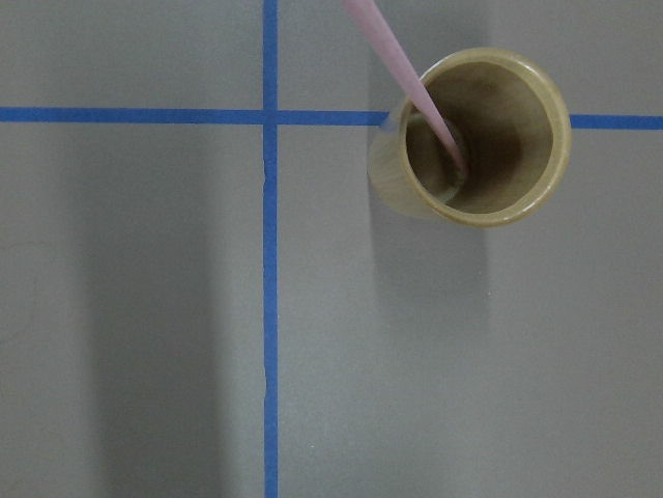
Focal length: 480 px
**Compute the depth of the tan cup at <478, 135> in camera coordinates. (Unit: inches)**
12.3 in

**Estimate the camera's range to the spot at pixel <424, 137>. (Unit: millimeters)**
336 mm

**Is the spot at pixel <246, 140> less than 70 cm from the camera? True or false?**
true

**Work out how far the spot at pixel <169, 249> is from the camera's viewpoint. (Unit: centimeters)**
34.3 cm

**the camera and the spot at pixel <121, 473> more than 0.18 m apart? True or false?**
true

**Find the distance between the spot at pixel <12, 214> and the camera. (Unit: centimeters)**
33.6 cm

